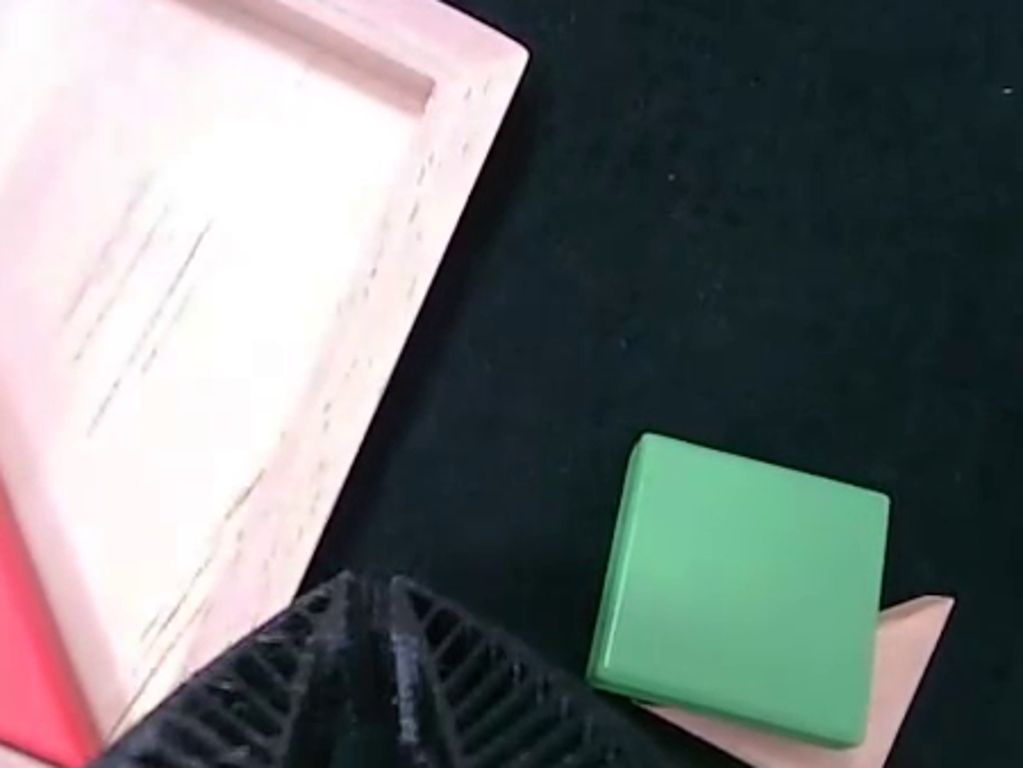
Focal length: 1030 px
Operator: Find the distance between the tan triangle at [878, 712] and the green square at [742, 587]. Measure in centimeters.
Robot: 2.9 cm
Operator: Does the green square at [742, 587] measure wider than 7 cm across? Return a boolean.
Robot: false
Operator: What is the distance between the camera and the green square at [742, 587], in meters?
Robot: 0.135 m
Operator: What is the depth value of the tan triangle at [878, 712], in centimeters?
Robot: 14.3 cm
